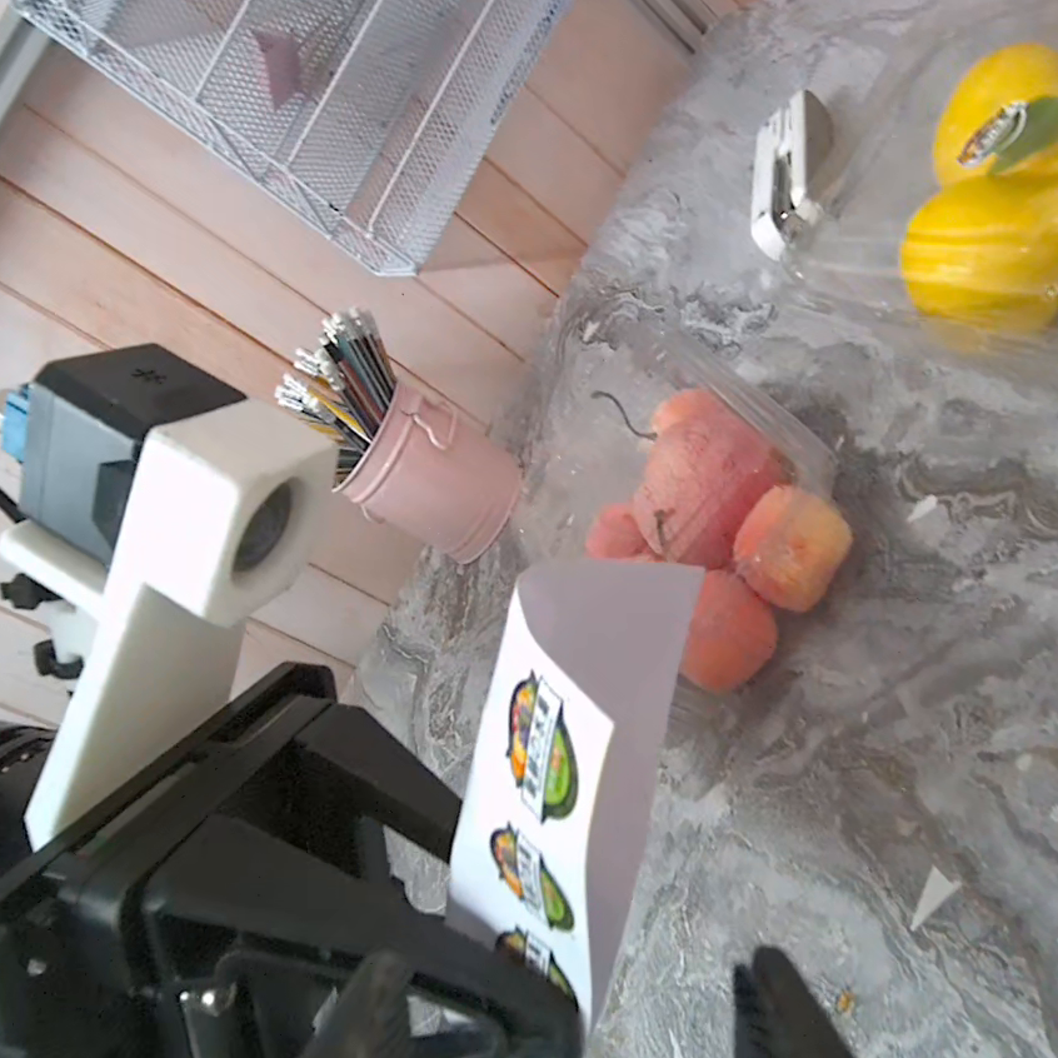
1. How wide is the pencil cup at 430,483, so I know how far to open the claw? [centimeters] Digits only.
11.0
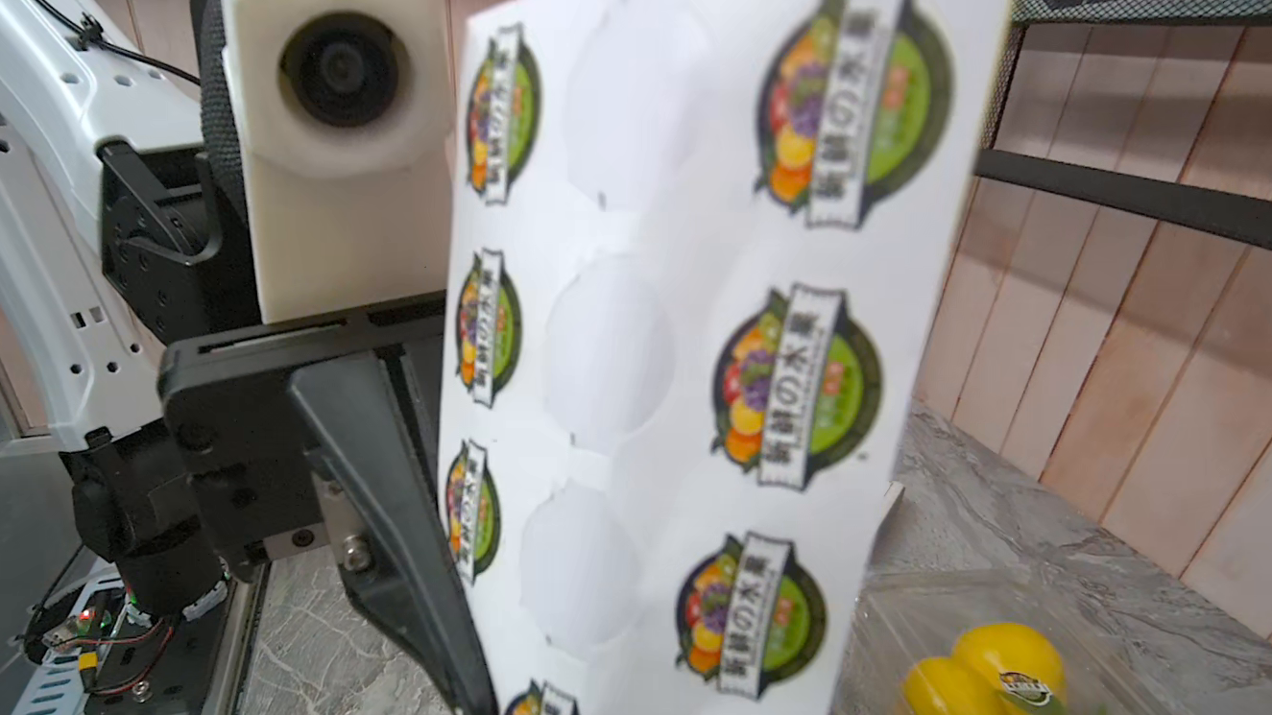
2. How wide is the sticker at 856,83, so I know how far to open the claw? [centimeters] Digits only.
1.7
